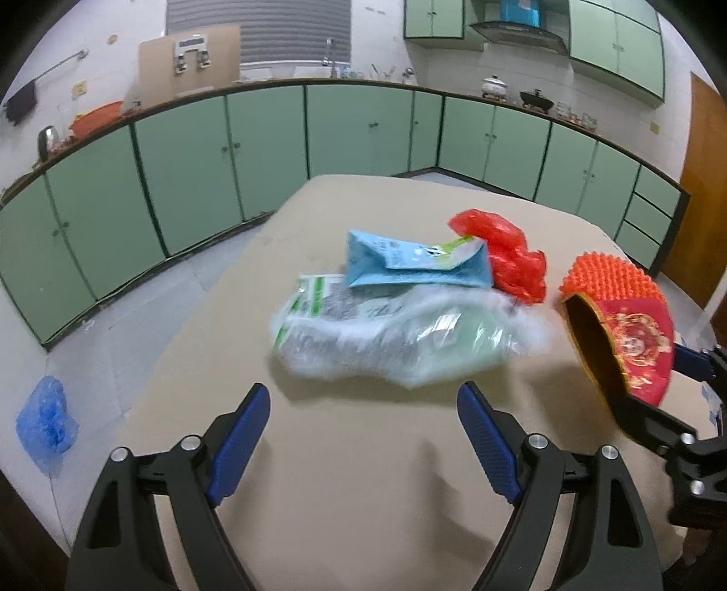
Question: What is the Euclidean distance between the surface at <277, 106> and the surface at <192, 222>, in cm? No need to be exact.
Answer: about 70 cm

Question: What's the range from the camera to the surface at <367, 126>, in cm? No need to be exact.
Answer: about 148 cm

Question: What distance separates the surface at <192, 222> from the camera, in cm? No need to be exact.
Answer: about 110 cm

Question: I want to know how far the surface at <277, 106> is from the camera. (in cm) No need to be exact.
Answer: about 105 cm

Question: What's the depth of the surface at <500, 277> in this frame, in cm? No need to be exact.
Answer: about 21 cm

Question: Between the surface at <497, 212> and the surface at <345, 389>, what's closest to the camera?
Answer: the surface at <345, 389>

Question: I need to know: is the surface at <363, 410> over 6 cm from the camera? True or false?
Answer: true

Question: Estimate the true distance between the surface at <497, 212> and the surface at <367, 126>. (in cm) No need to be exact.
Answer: about 151 cm

